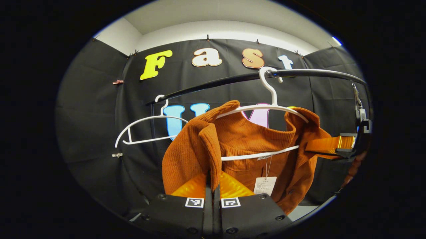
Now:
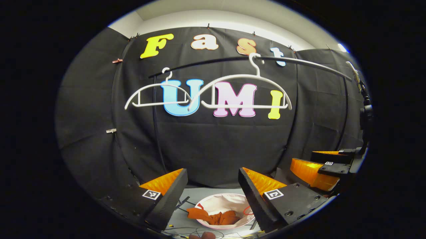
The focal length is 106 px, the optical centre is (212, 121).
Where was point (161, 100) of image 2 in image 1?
[165, 128]
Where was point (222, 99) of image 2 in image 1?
hidden
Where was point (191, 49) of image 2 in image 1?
[193, 67]
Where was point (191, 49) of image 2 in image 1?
[193, 66]
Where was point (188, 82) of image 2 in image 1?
[193, 107]
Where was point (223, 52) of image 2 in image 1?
[228, 67]
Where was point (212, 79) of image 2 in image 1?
[219, 102]
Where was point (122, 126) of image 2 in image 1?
[128, 151]
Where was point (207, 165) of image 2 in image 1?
hidden
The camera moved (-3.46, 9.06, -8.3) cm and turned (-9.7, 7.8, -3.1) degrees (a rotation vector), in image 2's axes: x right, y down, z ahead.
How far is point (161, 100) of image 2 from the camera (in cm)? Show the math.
In image 1: (165, 128)
Lens distortion: too large to triangulate
Depth ~ 73.2 cm
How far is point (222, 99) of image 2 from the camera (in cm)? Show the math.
In image 1: hidden, so can't triangulate
Depth ~ 77.6 cm
